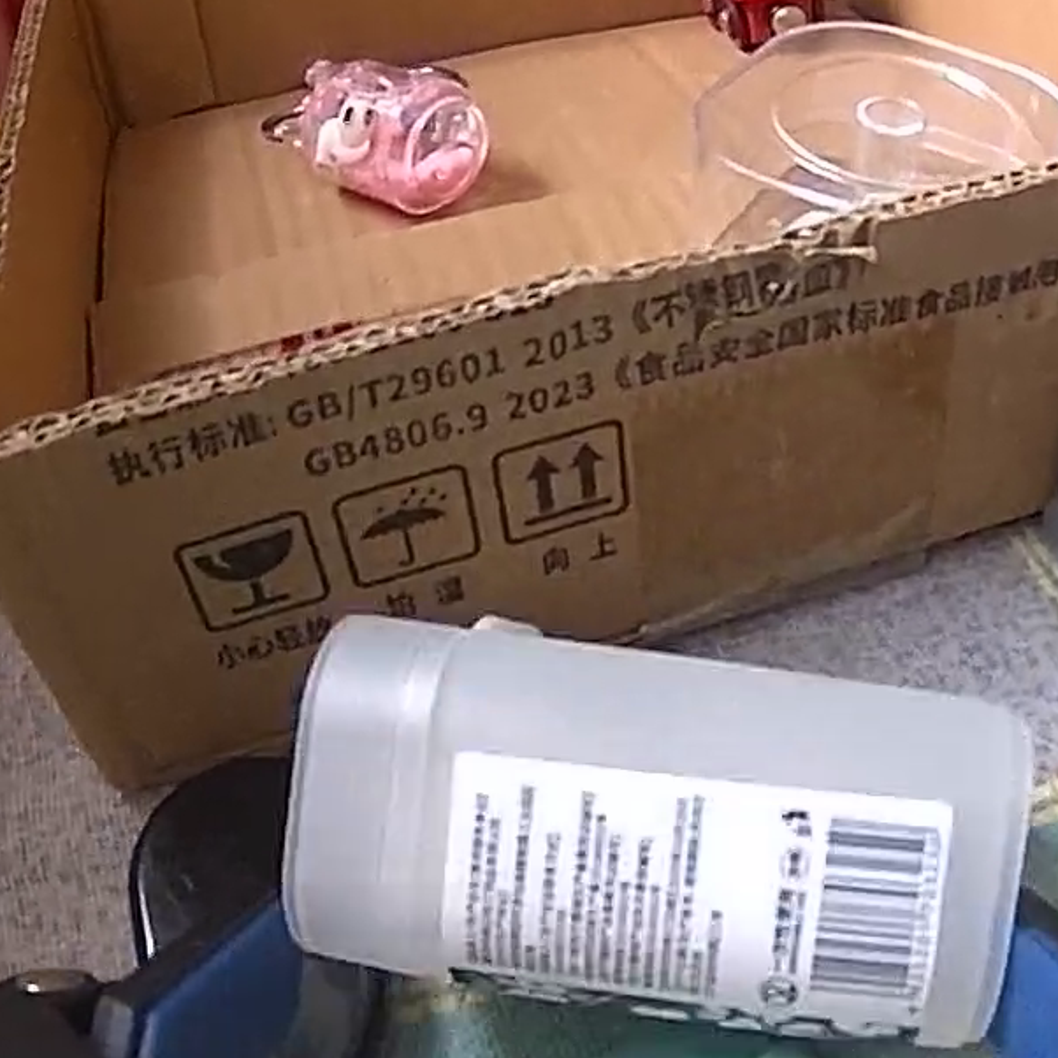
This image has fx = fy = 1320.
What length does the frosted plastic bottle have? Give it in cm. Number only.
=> 7.8
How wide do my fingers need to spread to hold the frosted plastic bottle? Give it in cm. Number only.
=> 3.8
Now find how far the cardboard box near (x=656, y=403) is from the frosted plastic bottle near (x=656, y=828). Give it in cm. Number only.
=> 8.0
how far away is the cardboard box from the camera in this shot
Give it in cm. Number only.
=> 19.4
